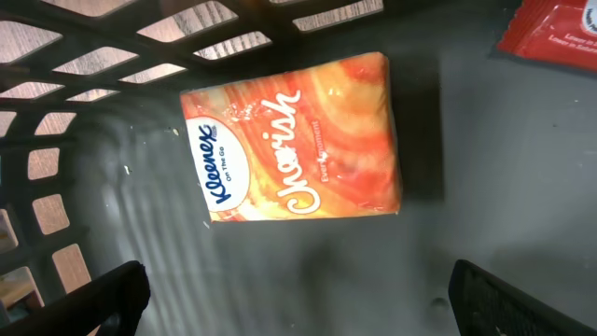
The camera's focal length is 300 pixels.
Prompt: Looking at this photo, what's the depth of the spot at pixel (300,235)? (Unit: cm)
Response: 14cm

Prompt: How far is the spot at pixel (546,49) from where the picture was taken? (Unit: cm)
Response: 9cm

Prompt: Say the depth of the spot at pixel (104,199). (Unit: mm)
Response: 172mm

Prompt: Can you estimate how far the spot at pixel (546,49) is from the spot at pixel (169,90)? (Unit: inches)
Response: 5in

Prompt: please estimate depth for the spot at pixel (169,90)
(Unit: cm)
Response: 13cm

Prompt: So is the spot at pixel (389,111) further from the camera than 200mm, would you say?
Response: no

